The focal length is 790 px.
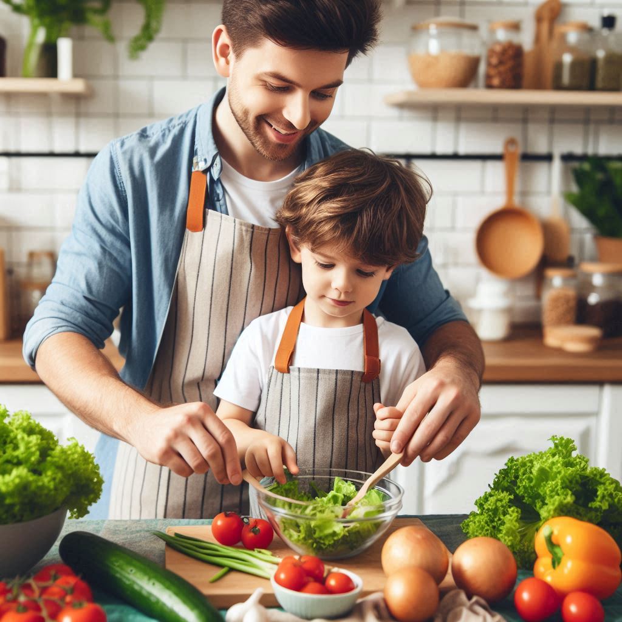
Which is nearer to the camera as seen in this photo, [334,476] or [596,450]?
[334,476]

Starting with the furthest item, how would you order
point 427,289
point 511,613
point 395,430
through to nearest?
1. point 427,289
2. point 395,430
3. point 511,613

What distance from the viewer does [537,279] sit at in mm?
2986

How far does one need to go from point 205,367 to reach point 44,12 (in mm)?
1603

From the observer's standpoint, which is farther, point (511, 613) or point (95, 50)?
point (95, 50)

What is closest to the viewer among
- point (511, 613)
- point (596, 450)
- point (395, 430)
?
point (511, 613)

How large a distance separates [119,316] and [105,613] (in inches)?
33.4

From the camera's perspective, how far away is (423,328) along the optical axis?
67.2 inches

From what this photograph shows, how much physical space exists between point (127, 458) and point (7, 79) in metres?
1.45

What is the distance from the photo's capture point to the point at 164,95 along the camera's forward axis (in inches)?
109

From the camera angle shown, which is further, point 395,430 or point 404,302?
point 404,302

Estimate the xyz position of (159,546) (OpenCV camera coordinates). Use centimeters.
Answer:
(-23, 36, 121)

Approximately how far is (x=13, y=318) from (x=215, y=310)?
1.45m

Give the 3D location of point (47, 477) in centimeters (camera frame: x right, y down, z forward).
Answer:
(-34, 21, 102)

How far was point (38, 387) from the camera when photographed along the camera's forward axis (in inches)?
91.7

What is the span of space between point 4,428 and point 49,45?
6.34ft

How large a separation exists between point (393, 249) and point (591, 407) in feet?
4.38

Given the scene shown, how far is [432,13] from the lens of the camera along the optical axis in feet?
9.20

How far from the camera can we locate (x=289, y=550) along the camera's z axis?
118 cm

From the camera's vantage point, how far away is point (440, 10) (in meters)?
2.80

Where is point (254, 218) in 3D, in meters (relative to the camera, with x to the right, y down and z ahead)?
(-0.12, -0.19, 1.62)

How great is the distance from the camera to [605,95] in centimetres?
264

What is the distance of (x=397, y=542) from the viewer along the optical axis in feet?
3.51
